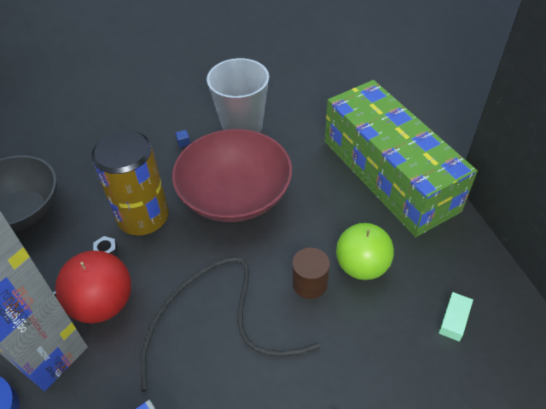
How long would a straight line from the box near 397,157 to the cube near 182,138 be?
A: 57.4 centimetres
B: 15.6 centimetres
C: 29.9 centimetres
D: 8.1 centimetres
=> C
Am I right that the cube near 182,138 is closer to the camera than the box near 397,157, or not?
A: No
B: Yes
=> A
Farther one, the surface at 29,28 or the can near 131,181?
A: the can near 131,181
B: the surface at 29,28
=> B
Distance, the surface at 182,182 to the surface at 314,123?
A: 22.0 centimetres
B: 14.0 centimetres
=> A
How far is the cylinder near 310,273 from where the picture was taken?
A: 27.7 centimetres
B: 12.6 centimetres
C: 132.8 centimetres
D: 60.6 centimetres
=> D
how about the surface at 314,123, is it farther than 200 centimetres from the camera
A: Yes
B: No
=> B
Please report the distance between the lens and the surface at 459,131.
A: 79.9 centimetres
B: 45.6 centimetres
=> A
